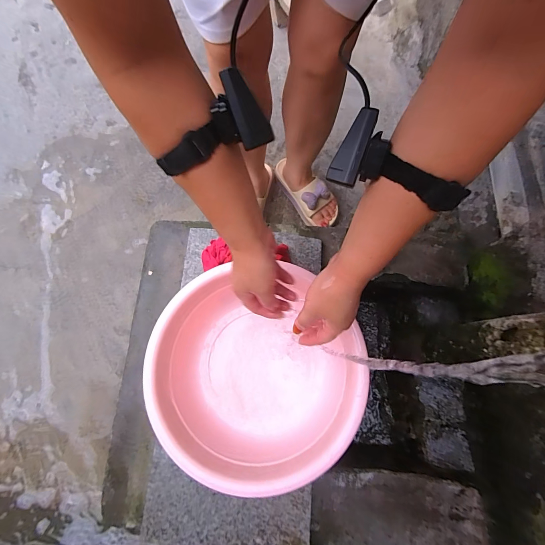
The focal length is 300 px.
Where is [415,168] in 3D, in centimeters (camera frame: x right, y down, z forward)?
(12.1, -8.9, 25.4)

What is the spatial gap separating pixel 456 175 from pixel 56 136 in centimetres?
123.2

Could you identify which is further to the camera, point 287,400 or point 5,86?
point 5,86

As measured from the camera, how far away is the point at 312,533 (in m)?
0.517

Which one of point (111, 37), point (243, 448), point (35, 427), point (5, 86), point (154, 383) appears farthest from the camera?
point (5, 86)

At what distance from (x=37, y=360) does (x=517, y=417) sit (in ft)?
3.606

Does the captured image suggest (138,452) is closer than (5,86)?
Yes

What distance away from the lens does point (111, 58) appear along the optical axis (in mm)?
224

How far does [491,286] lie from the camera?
1.798 ft

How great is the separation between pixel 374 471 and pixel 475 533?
0.609 ft

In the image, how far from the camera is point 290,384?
1.877ft

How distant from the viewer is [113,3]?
0.682 ft

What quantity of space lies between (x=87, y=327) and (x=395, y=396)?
0.834 m

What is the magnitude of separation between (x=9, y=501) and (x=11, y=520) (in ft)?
0.134

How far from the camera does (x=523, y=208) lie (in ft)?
2.099

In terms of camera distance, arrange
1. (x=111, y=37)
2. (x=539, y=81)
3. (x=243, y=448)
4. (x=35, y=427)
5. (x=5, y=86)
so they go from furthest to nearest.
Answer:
(x=5, y=86) > (x=35, y=427) > (x=243, y=448) > (x=111, y=37) > (x=539, y=81)

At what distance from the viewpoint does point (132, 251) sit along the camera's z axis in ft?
2.935

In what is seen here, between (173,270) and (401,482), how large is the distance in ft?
2.002

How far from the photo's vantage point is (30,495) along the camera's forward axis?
0.735 meters

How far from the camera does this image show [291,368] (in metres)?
0.582

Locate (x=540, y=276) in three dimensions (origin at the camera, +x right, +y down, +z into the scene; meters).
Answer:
(0.403, 0.006, 0.449)

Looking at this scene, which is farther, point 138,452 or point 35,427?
point 35,427

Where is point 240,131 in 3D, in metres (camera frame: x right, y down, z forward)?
(-0.030, -0.133, 0.282)
